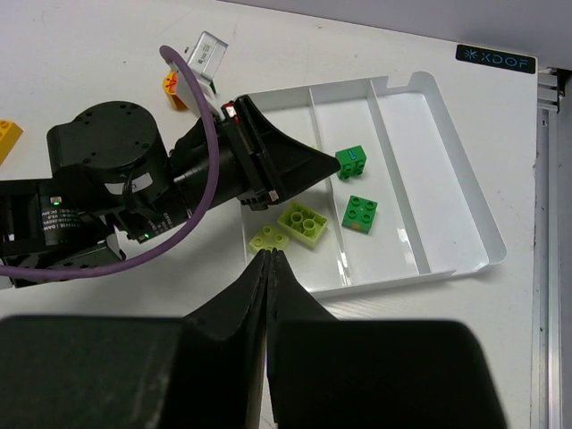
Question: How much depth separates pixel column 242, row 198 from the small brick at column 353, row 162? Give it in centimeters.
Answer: Roughly 6.8cm.

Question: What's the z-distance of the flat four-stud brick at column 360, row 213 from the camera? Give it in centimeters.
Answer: Somewhere near 39.3cm.

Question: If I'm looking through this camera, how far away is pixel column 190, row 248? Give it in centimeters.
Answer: Depth: 40.2cm.

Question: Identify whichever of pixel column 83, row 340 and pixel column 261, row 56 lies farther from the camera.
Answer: Pixel column 261, row 56 lies farther out.

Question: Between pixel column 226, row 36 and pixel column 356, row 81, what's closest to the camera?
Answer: That would be pixel column 356, row 81.

